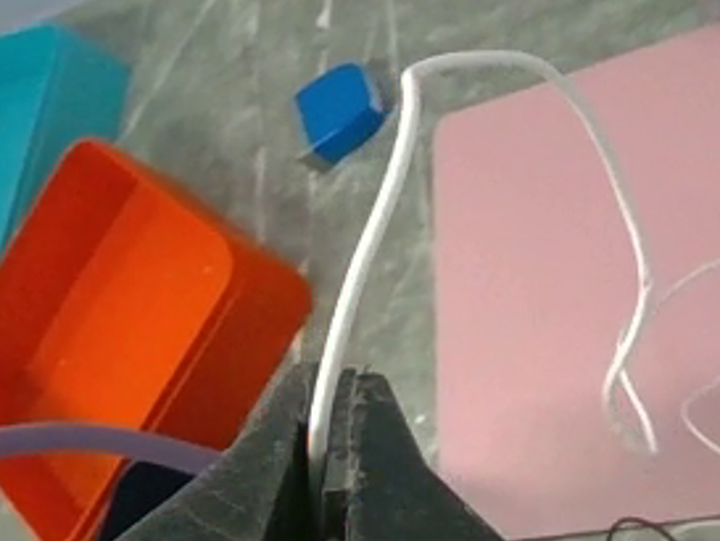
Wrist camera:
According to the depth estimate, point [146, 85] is 75.6 cm from the camera.
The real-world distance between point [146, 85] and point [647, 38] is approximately 35.5 cm.
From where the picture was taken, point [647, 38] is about 53.3 cm away.
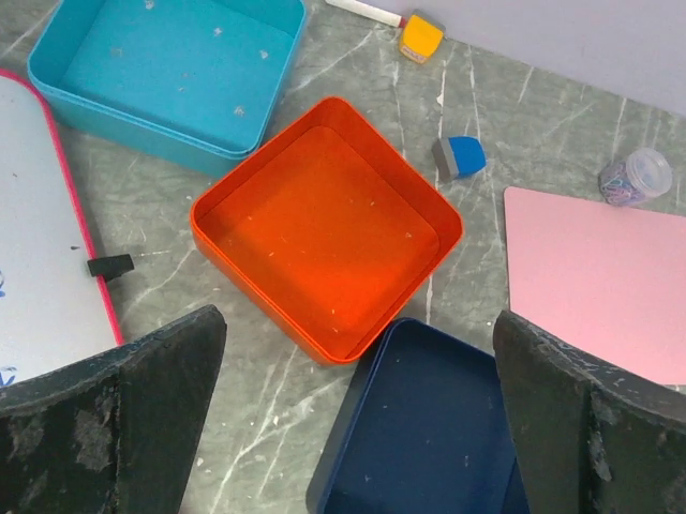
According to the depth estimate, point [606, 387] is 7.9 cm from the camera.
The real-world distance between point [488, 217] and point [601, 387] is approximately 44.9 cm.
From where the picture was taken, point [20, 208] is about 33.5 cm away.
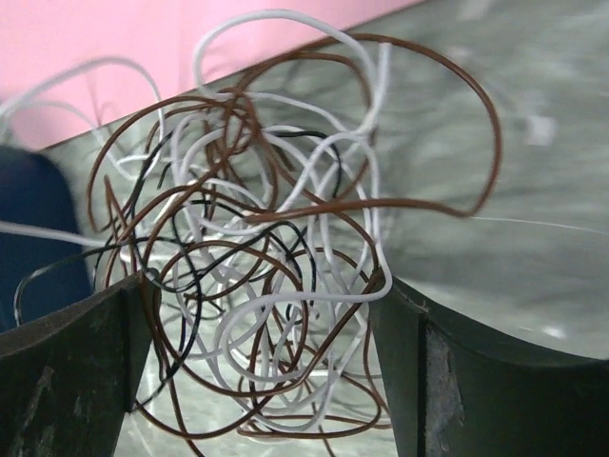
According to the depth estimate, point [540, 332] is 14.4 cm from the camera.
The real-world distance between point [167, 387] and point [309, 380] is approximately 11.2 cm.
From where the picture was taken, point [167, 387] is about 25.8 cm away.
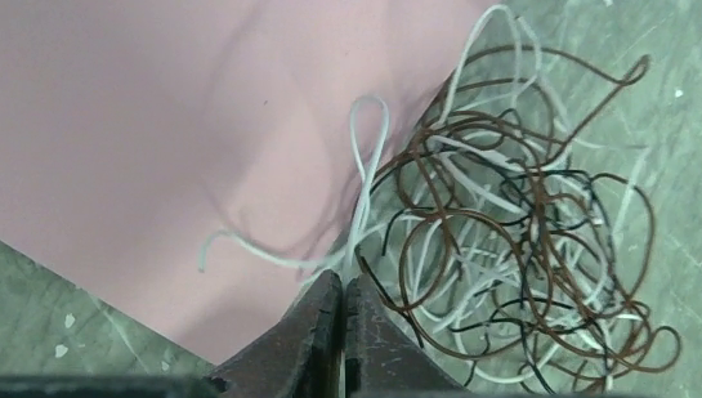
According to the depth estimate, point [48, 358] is 19.3 cm from the camera.
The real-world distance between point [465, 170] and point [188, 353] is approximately 13.6 cm.
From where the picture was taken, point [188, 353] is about 20.9 cm away.
